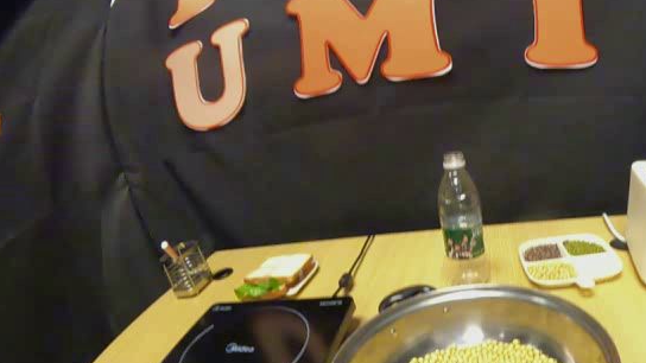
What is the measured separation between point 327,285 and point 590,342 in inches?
17.91

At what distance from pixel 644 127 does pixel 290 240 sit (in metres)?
0.883

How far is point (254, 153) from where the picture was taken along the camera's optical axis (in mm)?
936

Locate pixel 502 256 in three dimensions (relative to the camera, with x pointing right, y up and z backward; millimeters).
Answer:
(297, -141, -567)

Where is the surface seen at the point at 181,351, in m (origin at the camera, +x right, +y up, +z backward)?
(-0.220, -0.234, -0.456)

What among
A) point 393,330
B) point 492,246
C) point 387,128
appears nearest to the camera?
point 393,330

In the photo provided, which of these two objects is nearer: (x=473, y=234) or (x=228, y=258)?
(x=473, y=234)

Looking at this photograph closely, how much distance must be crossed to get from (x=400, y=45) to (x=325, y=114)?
0.231 m

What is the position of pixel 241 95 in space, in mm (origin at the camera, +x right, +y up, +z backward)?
(-218, 240, -917)

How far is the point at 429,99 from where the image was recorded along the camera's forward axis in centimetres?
77.1

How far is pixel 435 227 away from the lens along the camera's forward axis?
826mm

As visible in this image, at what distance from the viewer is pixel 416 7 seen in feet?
2.426

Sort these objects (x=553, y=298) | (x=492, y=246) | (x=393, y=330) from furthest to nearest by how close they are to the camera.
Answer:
(x=492, y=246) > (x=393, y=330) > (x=553, y=298)

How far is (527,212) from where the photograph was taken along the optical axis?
737 millimetres

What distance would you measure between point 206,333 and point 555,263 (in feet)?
1.719

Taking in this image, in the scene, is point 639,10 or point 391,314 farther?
point 639,10

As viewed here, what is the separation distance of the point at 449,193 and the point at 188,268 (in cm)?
54.7

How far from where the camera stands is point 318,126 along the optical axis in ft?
2.839

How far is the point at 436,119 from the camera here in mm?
774

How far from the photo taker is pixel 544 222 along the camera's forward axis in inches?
26.06

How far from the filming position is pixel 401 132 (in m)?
0.804

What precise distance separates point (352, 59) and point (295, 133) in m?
0.223

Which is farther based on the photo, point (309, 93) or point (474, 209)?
point (309, 93)
